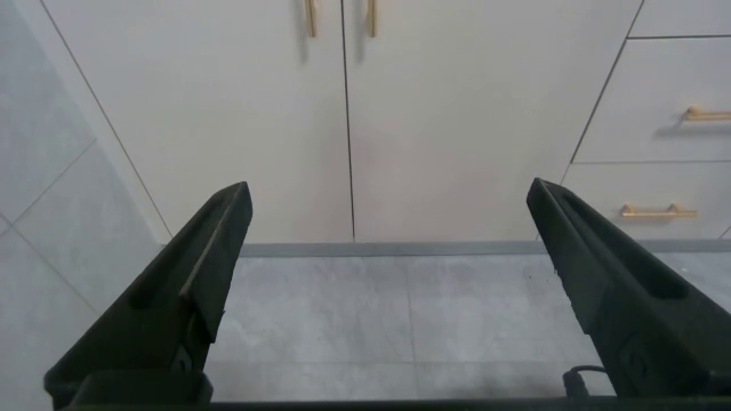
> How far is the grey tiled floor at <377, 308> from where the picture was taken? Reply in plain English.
Close to 34.5 in.
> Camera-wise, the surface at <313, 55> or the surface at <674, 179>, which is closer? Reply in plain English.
The surface at <313, 55> is nearer.
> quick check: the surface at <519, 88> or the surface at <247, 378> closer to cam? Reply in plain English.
The surface at <519, 88>, I think.
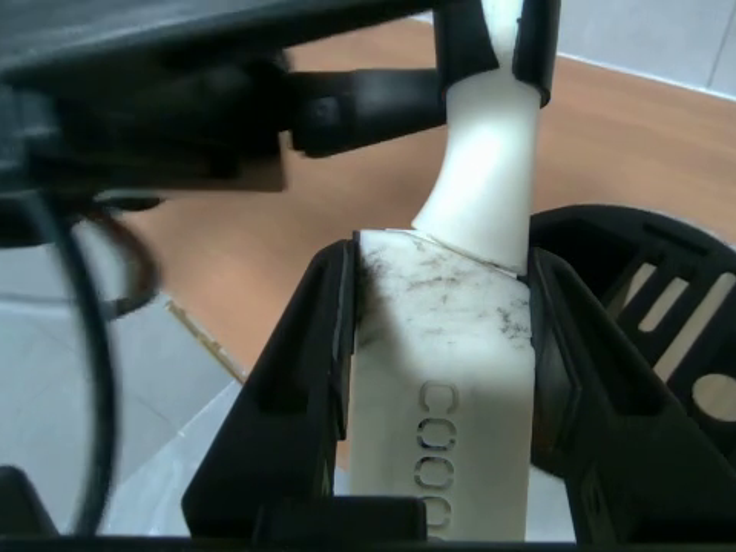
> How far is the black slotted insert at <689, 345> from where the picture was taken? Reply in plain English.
Close to 7.9 in.
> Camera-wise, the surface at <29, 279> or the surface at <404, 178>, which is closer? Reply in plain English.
The surface at <404, 178> is nearer.
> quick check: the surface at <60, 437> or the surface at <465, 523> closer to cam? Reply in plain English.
The surface at <465, 523>, I think.
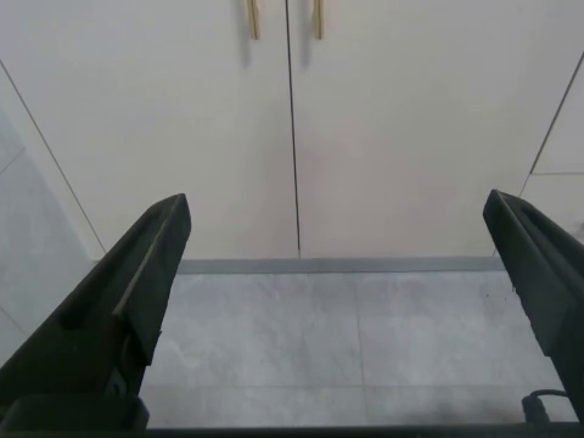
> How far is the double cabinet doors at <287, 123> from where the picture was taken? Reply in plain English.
Close to 25.0 in.
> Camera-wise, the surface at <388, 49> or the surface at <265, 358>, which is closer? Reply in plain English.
The surface at <388, 49> is nearer.
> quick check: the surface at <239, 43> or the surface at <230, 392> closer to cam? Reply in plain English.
The surface at <239, 43>, I think.
